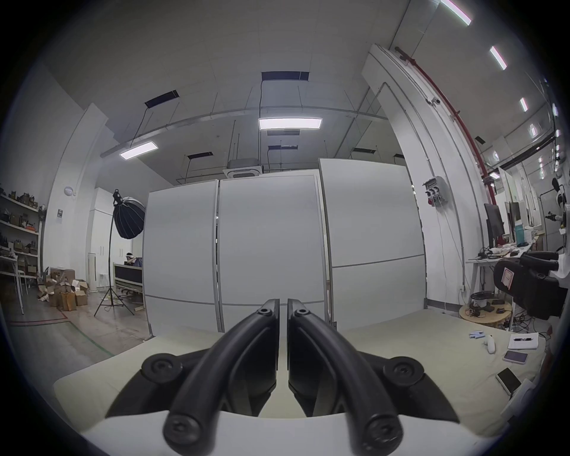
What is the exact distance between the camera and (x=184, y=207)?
163.9 cm

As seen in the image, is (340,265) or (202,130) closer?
(340,265)

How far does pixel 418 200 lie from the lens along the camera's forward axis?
226.8 centimetres

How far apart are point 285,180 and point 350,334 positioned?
1.478 meters

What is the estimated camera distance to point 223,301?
4.775ft

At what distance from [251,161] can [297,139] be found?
9.083 ft

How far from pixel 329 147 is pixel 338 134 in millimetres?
858

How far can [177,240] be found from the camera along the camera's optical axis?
1.567 m

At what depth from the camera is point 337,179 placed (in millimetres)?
1661

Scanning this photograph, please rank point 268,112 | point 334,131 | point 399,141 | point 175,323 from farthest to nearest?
point 334,131, point 268,112, point 399,141, point 175,323

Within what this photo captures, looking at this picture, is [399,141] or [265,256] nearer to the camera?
[265,256]

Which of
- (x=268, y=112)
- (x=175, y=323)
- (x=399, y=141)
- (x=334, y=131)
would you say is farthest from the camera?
(x=334, y=131)

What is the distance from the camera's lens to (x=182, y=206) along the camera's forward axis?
164.0 cm

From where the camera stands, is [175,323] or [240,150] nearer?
[175,323]

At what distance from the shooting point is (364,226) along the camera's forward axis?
61.27 inches

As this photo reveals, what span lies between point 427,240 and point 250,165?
14.932ft

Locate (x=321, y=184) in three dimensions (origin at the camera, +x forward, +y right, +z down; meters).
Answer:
(1.663, 0.369, -0.450)

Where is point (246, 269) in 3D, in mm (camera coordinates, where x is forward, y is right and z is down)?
(1516, -360, 376)

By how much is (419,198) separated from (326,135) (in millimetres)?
5016

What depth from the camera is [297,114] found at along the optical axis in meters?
3.814

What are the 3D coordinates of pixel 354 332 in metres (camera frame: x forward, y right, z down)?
(0.948, 0.473, 0.710)

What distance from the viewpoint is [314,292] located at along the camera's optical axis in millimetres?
1464

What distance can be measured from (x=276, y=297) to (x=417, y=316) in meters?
1.226
